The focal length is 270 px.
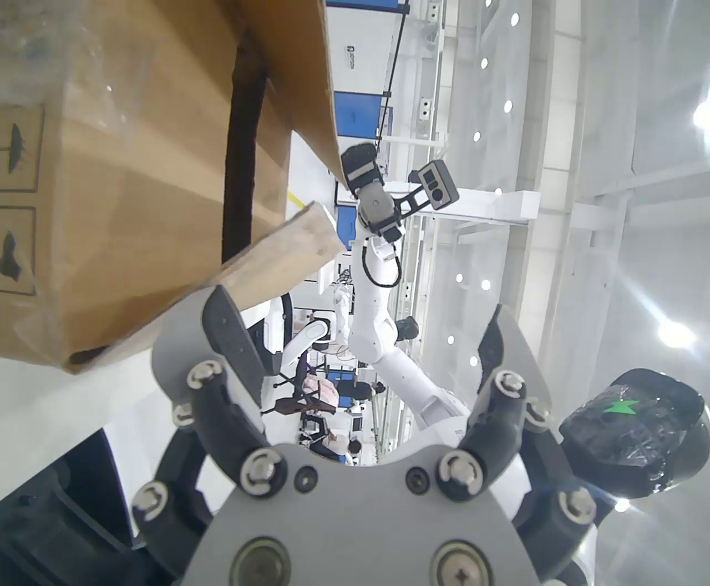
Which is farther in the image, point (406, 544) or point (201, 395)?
point (201, 395)

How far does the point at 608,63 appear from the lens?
10.844 ft

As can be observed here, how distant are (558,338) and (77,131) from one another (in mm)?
5798

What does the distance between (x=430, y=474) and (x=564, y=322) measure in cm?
565.8

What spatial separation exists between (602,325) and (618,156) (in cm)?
247.7

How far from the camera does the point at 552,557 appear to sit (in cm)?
5.1

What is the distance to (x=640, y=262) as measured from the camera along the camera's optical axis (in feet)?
11.261

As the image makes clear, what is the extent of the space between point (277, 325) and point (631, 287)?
4782mm

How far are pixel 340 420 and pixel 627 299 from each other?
4.598m

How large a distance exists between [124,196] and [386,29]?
3.491 metres

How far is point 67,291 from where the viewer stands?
10.2cm

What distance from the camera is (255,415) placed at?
8.3 centimetres

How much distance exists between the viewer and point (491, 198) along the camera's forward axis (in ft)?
15.394

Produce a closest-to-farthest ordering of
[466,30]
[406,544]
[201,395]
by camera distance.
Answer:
[406,544] → [201,395] → [466,30]

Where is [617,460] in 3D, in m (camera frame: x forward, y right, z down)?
(0.368, 0.392, 0.257)

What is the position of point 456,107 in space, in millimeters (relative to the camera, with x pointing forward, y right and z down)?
(5320, 1965, -3834)

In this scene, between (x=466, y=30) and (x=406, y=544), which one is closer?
(x=406, y=544)

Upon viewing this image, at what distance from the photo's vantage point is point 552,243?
171.58 inches

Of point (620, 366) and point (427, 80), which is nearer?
point (620, 366)

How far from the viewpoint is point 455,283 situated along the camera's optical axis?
6421mm

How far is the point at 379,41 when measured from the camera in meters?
2.618

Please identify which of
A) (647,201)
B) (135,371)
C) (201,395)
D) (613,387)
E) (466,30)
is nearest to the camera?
(201,395)

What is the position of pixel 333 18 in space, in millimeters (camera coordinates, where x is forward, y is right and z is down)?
(2367, -274, -2624)
